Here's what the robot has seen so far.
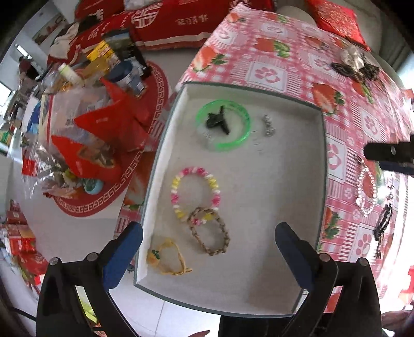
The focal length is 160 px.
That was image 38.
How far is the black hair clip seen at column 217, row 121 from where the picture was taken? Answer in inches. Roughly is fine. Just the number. 8
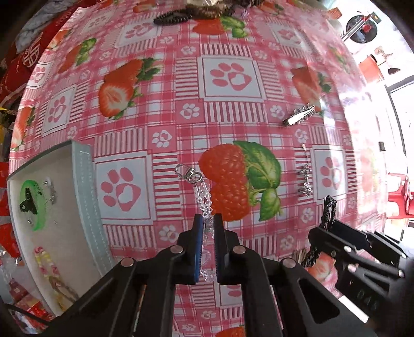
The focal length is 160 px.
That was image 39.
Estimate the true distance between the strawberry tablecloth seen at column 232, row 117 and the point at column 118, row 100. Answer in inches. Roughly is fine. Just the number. 5
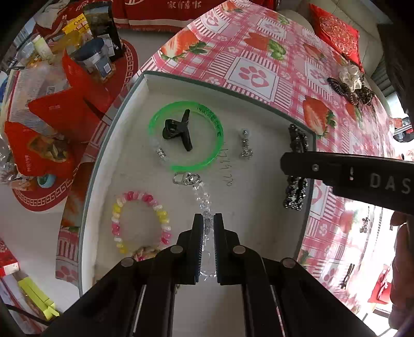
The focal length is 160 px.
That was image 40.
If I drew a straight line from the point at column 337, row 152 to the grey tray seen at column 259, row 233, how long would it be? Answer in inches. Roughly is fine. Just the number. 8
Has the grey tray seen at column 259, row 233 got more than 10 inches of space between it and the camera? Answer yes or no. no
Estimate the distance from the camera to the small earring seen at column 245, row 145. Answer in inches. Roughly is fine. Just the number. 7
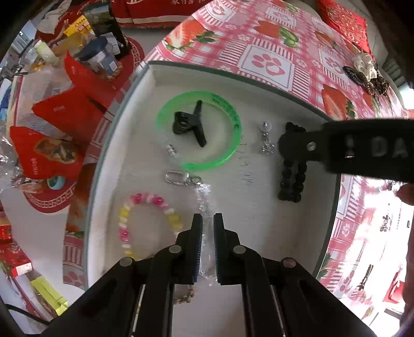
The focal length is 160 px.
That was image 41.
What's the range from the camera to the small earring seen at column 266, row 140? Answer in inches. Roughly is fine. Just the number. 6
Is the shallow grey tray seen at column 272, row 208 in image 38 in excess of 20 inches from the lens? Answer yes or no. no
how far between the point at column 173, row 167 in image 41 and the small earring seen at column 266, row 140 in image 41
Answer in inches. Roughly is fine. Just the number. 4
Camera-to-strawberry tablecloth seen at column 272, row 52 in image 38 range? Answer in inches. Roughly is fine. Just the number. 10
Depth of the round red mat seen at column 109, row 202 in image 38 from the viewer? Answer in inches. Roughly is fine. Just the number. 18
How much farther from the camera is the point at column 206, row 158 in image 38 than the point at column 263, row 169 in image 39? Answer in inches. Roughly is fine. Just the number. 2
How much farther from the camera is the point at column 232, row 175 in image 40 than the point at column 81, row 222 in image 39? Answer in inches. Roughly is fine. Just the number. 2
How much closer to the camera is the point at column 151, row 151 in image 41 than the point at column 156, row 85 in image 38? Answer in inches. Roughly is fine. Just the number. 15
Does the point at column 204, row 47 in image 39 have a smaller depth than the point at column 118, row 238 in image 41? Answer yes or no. no
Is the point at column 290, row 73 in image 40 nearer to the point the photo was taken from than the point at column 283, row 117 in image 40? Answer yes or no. no
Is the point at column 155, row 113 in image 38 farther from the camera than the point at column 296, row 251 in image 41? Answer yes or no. yes
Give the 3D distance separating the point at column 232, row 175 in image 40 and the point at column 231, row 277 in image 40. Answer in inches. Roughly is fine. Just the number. 5
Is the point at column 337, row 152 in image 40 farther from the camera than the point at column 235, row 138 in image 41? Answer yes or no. yes
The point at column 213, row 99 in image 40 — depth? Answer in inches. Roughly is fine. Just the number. 6
